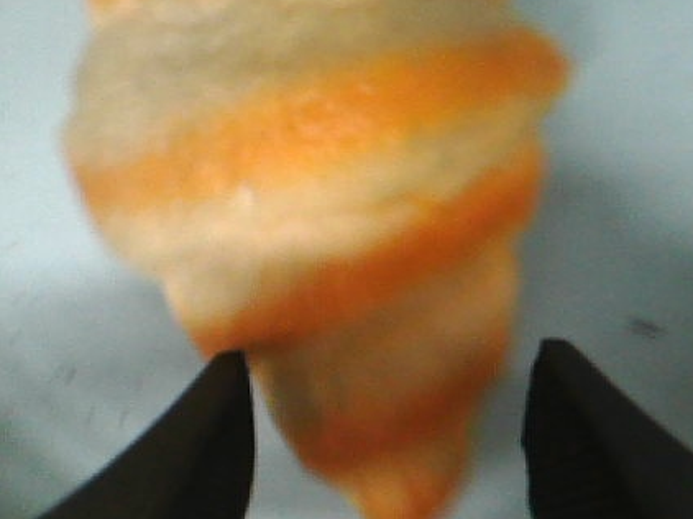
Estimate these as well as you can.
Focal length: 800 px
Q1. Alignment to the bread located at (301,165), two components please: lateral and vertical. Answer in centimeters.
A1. 1.5cm to the left, then 3.3cm up

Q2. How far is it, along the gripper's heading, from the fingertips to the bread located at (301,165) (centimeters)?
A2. 1.2cm

